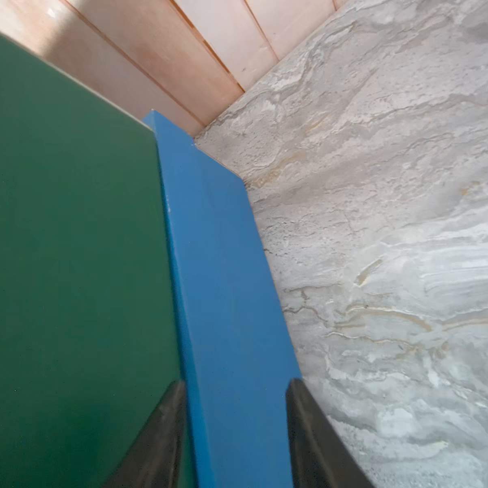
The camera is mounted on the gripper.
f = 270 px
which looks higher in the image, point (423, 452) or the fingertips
the fingertips
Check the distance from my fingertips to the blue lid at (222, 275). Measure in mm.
87 millimeters
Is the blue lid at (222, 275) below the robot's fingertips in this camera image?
no
